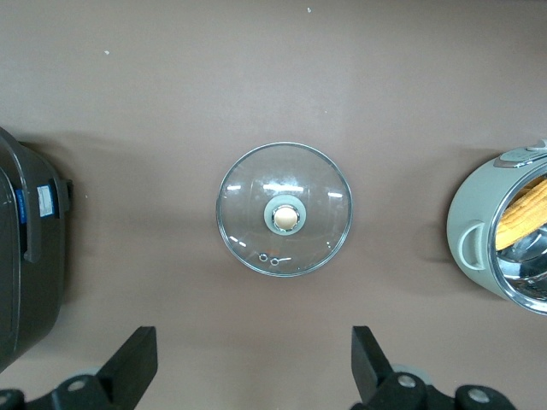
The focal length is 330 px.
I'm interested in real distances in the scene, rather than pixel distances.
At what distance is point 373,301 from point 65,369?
597mm

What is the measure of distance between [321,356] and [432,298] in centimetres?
23.6

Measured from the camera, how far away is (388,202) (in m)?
0.586

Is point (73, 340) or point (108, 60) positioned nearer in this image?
point (108, 60)

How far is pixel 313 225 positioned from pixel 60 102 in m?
0.475

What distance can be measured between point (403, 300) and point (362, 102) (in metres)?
0.367

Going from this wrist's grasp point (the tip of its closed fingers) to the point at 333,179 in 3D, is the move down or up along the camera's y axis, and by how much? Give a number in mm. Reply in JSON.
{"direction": "up", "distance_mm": 113}

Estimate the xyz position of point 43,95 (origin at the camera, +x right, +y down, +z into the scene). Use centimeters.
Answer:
(-38.7, -18.9, 54.5)

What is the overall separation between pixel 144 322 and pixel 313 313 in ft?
1.034

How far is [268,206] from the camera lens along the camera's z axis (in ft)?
1.839

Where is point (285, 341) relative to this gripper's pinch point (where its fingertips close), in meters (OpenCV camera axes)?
(0.027, 0.188, 0.459)

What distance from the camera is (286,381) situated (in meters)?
0.636

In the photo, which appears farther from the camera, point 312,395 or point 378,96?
point 312,395

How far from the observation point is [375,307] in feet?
2.021

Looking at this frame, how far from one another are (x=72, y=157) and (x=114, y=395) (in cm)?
55.7

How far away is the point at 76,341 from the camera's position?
0.616 meters

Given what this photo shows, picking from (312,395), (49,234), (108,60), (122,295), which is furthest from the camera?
(312,395)

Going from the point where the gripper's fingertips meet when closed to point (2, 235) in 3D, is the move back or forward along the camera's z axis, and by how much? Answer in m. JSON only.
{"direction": "forward", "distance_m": 0.260}

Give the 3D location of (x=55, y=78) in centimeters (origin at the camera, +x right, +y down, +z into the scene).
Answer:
(-36.4, -21.5, 54.1)

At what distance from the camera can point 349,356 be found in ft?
2.066

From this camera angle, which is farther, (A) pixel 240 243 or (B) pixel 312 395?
(B) pixel 312 395

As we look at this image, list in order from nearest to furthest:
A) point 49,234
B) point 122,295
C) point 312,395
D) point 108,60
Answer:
1. point 49,234
2. point 108,60
3. point 122,295
4. point 312,395

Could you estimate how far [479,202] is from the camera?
1.628 ft

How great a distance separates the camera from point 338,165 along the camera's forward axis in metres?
0.574

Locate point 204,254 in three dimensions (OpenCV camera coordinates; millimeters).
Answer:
(-128, 83, 594)

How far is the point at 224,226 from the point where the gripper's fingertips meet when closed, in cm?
43.0

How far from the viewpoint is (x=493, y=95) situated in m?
0.558
